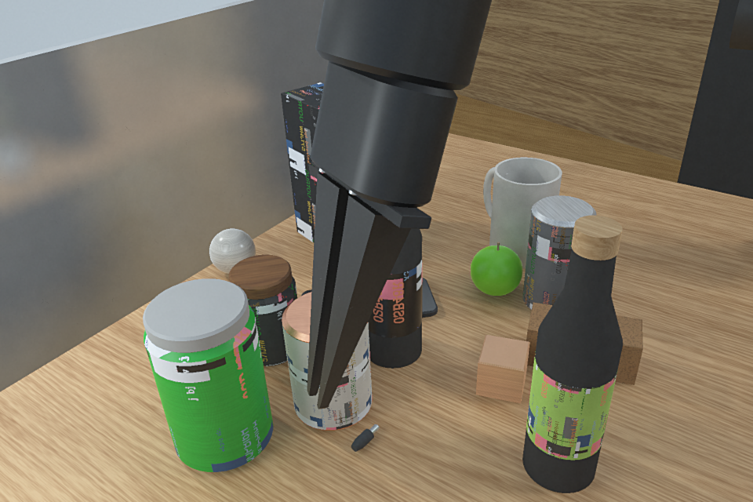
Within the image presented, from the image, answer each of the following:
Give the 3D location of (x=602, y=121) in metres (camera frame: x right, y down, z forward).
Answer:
(1.142, -0.658, 3.248)

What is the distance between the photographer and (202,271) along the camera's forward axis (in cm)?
81.7

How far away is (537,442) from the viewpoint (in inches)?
19.94

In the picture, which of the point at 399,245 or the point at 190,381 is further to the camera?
the point at 190,381

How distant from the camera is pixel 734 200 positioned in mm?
927

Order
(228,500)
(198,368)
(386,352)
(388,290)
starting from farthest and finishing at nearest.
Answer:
(386,352) > (388,290) > (228,500) > (198,368)

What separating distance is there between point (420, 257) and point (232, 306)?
0.187m

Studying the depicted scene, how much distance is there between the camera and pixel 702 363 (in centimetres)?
64.0

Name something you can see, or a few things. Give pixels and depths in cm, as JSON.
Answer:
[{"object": "ball", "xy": [230, 249], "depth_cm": 77.4}, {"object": "mug", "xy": [518, 198], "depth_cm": 75.0}]

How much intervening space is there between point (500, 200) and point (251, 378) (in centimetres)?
39.0

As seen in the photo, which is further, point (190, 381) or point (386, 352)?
point (386, 352)

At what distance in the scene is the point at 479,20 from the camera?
0.270m

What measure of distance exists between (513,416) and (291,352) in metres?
0.213

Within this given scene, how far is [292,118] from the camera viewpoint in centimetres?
79.2

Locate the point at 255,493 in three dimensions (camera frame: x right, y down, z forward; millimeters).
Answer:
(-100, 200, 528)

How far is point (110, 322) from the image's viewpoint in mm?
1012

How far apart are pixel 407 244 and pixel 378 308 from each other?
7.5cm

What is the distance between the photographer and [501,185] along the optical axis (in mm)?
758
